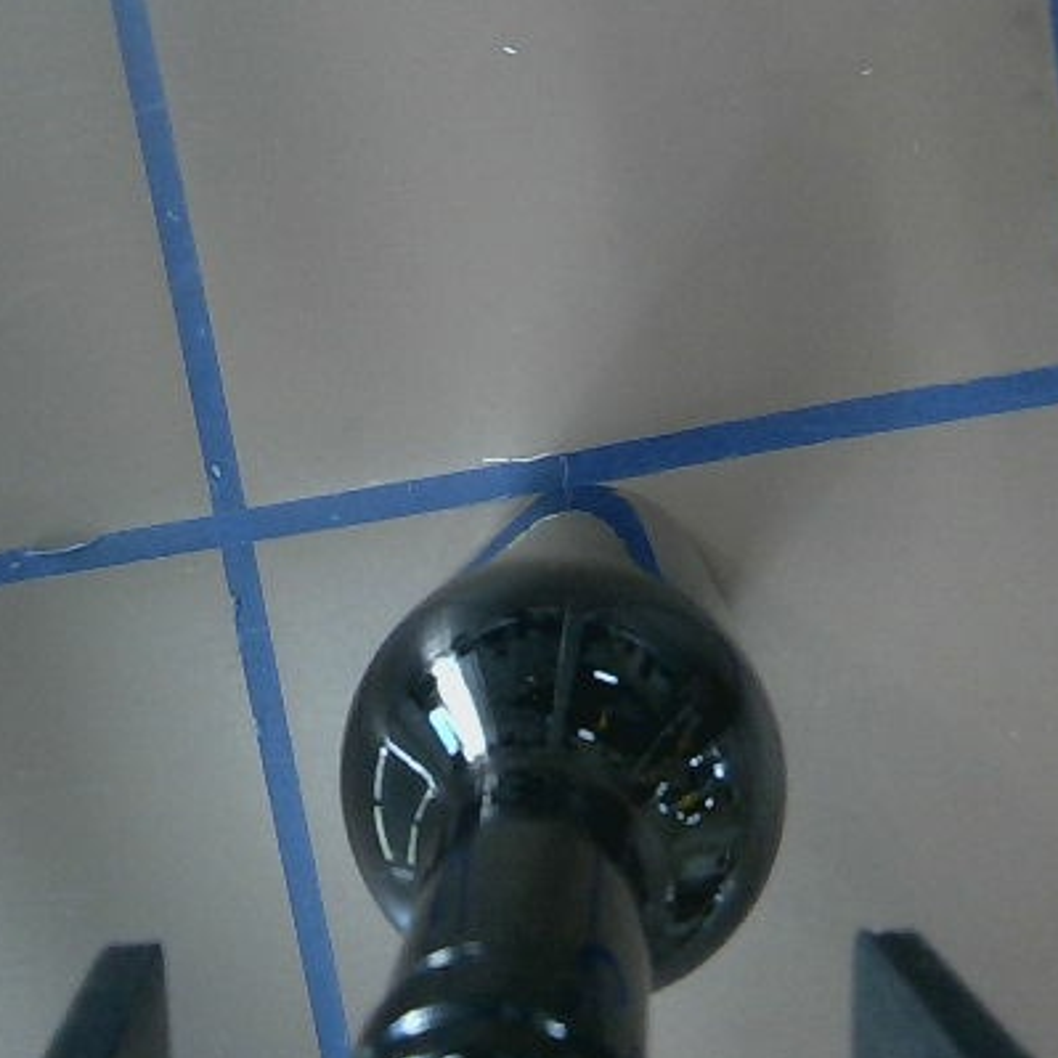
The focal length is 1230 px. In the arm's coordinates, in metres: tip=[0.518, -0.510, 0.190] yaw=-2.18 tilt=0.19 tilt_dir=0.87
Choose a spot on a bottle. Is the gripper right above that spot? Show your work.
Bottle: at (566, 759)
Spot straight below the gripper: (585, 673)
Gap right in the picture ≈ 0.007 m
Gap up in the picture ≈ 0.025 m (as if seen from straight overhead; perspective puts the point's pixel below the landing spot)
Picture right, in the arm's axes = (cos(yaw), sin(yaw)) = (cos(-2.18), sin(-2.18)) = (-0.572, -0.820)
Picture up, in the arm's axes = (-sin(yaw), cos(yaw)) = (0.820, -0.572)
Move = gap right × picture right + gap up × picture up = 0.007 × (-0.572, -0.820) + 0.025 × (0.820, -0.572) = (0.016, -0.020) m
Target = tip + move = (0.518, -0.510) + (0.016, -0.020) = (0.534, -0.530) m
Length of the move = √(0.016² + (-0.020)²) = 0.026 m
Lined up (within 0.02 m)? 0.026 ≥ 0.02, so no
